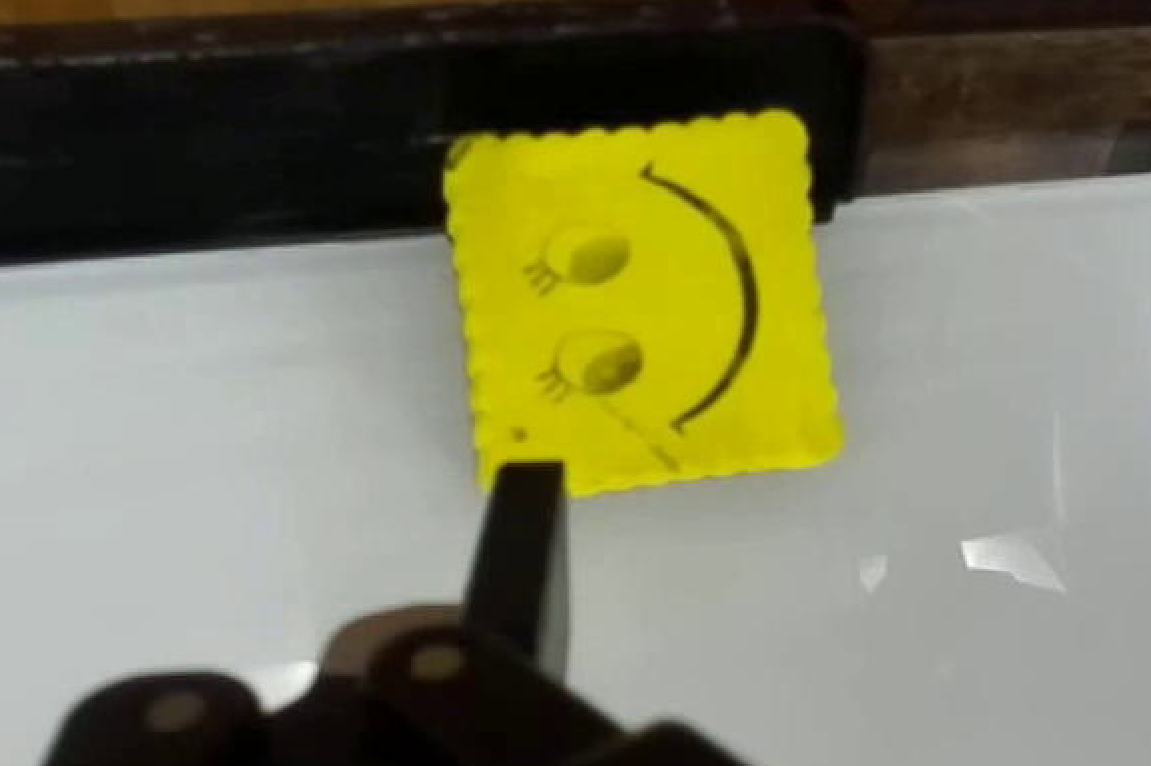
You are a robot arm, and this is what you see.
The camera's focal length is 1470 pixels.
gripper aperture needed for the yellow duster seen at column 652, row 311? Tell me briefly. roughly 50 mm
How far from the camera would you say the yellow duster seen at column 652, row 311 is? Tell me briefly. Roughly 203 mm from the viewpoint.
